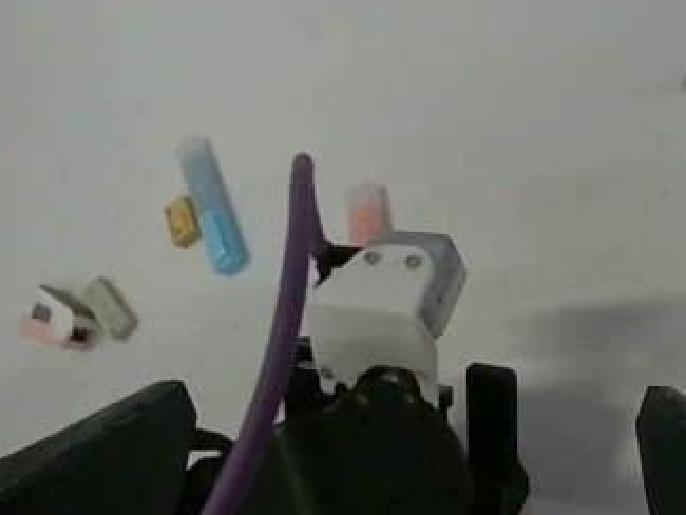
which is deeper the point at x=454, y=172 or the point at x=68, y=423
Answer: the point at x=68, y=423
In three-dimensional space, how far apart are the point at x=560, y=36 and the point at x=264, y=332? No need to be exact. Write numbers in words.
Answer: twenty-seven centimetres
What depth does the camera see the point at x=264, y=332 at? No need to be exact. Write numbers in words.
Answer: fifty-seven centimetres
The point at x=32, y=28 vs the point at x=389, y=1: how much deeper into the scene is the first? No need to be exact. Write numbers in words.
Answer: twenty-two centimetres
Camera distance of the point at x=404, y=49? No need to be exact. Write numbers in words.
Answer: fifty-seven centimetres
